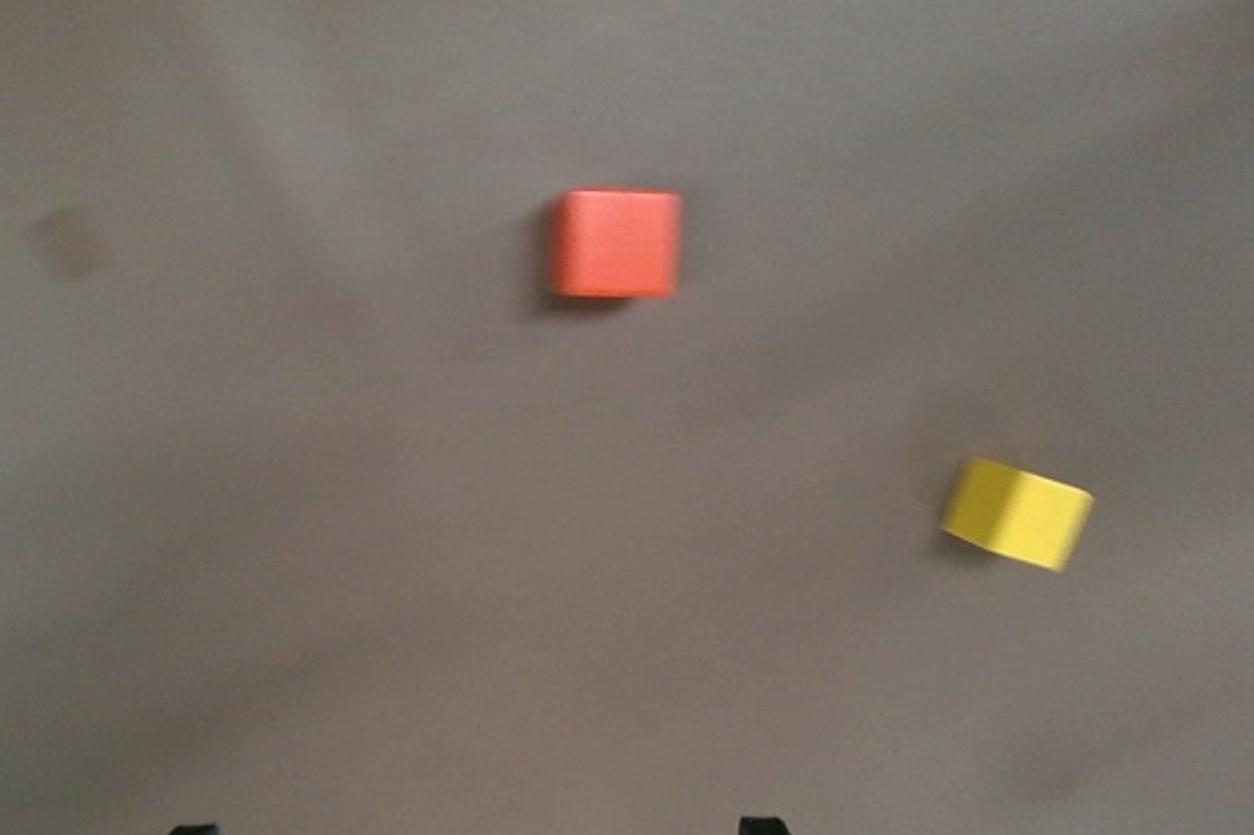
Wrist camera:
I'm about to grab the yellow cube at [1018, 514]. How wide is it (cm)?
about 5.0cm
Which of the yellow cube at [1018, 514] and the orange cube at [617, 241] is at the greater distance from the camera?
the yellow cube
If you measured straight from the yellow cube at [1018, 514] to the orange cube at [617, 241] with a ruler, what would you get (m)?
about 0.282m
